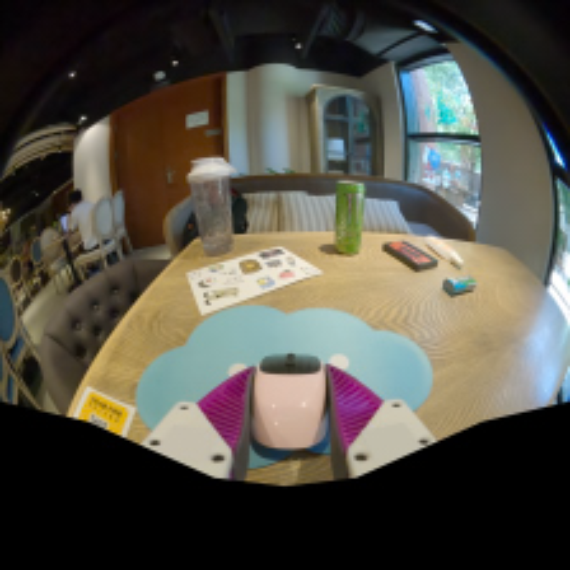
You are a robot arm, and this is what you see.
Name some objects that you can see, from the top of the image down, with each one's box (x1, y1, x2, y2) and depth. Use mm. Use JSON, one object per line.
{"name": "glass door cabinet", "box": [308, 87, 382, 176], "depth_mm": 2058}
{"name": "clear plastic tumbler", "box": [186, 158, 237, 257], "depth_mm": 384}
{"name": "green can", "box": [336, 181, 366, 254], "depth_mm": 389}
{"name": "striped cushion", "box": [280, 191, 412, 234], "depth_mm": 1182}
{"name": "striped cushion", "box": [244, 193, 280, 234], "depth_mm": 1310}
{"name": "white pen", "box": [425, 237, 463, 270], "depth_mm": 456}
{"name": "black and red box", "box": [384, 242, 438, 272], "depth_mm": 423}
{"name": "white sticker sheet", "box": [186, 247, 323, 316], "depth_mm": 367}
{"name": "blue cloud-shaped placemat", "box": [137, 305, 433, 468], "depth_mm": 206}

